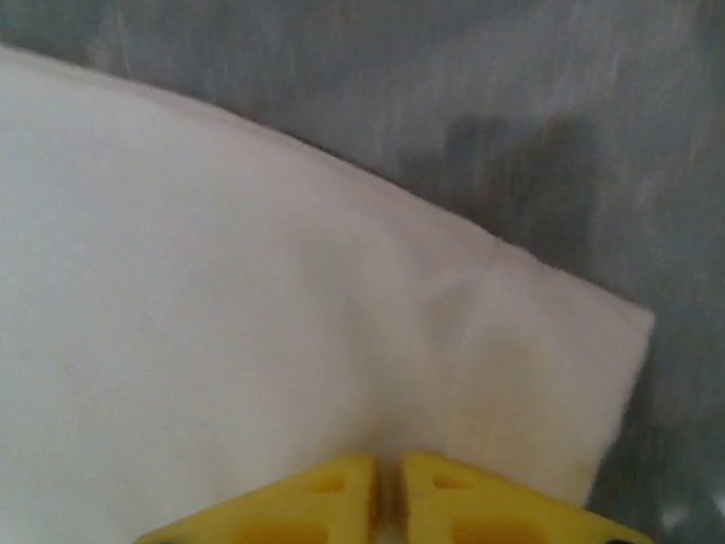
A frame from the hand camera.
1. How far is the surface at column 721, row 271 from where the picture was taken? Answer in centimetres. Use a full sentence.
The surface at column 721, row 271 has a depth from the camera of 8.0 centimetres.
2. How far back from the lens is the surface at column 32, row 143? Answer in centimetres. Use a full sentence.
Looking through the camera, the surface at column 32, row 143 is about 9.9 centimetres away.
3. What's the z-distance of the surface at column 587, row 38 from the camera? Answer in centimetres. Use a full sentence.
The surface at column 587, row 38 has a depth from the camera of 8.0 centimetres.
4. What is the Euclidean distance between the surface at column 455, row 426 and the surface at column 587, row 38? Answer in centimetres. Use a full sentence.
From the surface at column 455, row 426 to the surface at column 587, row 38 it is 5.9 centimetres.
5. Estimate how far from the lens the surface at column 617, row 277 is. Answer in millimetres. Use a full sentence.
From the lens, the surface at column 617, row 277 is about 83 millimetres away.
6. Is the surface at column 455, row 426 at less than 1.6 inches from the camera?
no
